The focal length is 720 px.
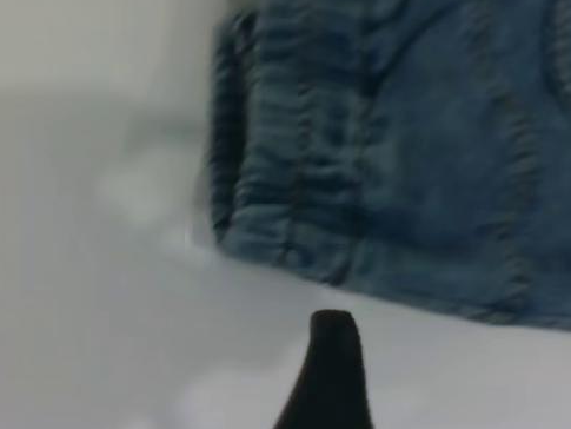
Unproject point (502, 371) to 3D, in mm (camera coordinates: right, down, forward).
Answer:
(96, 70, 327)

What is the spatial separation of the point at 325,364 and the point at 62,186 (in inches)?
7.11

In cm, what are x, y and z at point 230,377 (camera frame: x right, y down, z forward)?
(-2.1, 6.2, 27.6)

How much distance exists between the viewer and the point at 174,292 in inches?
10.65

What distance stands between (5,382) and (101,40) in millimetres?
128

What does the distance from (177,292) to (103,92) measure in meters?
0.08

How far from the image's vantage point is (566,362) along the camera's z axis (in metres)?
0.34

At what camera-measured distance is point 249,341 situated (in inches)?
11.00

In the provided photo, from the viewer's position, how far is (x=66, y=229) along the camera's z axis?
0.854 ft

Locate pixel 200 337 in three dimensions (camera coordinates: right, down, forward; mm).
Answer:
(-32, 47, 273)

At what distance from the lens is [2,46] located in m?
0.26

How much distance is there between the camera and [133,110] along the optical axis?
0.27 meters

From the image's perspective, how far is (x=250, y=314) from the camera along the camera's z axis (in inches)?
11.02

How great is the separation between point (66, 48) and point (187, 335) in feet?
0.38

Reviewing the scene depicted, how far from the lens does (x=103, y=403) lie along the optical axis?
26.0 cm

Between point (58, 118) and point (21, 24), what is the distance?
0.118 feet

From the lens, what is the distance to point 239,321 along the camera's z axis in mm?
278
